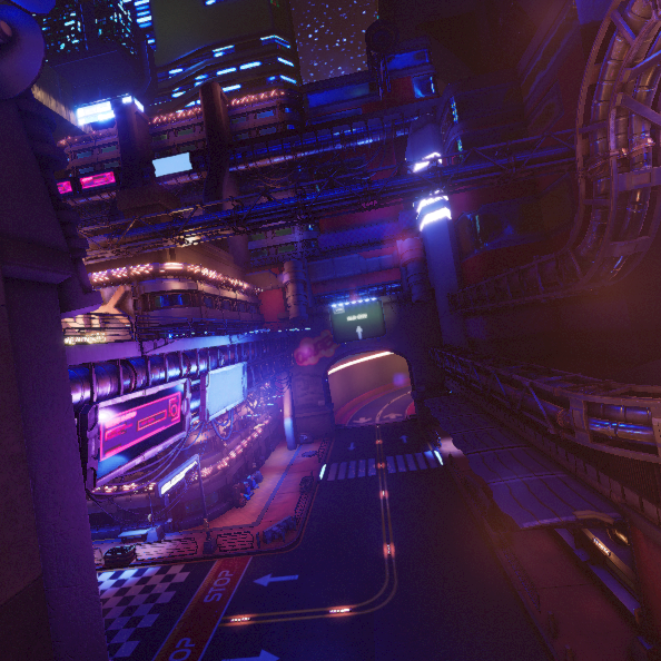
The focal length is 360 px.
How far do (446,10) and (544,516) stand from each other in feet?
281

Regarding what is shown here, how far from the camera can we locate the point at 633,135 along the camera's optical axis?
14472mm

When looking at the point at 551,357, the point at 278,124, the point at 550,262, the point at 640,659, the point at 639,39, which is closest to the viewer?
the point at 639,39

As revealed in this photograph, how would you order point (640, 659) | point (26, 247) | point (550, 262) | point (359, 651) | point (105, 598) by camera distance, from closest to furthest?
point (26, 247)
point (640, 659)
point (359, 651)
point (550, 262)
point (105, 598)

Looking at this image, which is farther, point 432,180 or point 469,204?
point 469,204

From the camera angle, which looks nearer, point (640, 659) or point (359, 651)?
point (640, 659)

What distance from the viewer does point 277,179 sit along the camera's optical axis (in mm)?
58601

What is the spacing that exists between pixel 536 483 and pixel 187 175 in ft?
205

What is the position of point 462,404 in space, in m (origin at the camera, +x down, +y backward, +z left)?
(7.24, -35.14, -13.00)

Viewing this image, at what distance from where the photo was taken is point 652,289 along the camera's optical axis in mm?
28250

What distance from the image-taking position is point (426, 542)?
79.6 feet

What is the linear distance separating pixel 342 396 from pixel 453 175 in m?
48.3

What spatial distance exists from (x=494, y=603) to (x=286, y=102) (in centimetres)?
7090

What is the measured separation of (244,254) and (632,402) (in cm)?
5539

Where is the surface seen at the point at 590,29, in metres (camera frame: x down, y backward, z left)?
(-24.97, -28.64, -21.53)

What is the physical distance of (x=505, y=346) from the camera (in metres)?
39.9

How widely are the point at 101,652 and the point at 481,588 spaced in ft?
58.5

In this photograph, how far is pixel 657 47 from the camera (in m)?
12.7

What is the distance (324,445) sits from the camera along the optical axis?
4673 centimetres

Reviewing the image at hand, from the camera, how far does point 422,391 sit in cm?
5021

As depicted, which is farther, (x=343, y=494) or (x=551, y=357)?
(x=551, y=357)

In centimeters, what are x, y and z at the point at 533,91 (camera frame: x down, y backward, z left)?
(-2564, -3731, -2179)

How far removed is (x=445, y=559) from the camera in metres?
22.3
